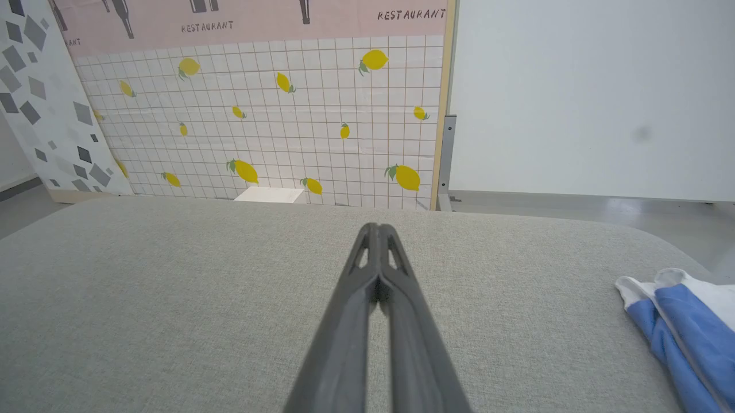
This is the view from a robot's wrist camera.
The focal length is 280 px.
Not the pixel distance, the real one: how far is the garment at (683, 321) from pixel (109, 353) in cm? Write 'NOT_FOUND' for anything that's not in the picture. 49 centimeters
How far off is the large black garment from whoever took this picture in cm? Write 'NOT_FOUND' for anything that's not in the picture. NOT_FOUND
